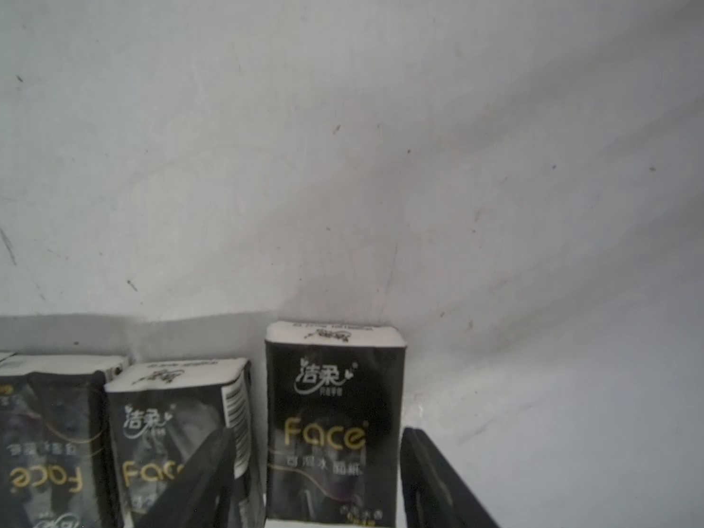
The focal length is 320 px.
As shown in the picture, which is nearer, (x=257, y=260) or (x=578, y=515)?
(x=257, y=260)

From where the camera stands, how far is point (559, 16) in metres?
0.109

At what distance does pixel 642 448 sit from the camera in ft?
0.441

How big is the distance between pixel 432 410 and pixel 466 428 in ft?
0.050

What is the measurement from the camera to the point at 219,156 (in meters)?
0.108

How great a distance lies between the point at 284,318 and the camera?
11.9 cm

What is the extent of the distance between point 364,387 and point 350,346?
13mm

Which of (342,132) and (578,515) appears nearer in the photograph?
(342,132)

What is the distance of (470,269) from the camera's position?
12.0 centimetres

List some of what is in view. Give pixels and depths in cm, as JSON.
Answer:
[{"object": "end packet", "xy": [336, 415], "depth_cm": 10.3}]

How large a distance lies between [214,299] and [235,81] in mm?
72

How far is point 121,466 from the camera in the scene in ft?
0.328

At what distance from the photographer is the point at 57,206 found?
0.107m

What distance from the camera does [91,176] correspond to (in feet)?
0.347

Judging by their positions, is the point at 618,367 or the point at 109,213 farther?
the point at 618,367

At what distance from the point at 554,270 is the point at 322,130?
3.72 inches

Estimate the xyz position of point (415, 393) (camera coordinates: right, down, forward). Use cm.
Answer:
(2.4, 4.7, 12.7)

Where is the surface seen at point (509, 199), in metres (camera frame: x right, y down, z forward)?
(0.054, -0.021, 0.117)
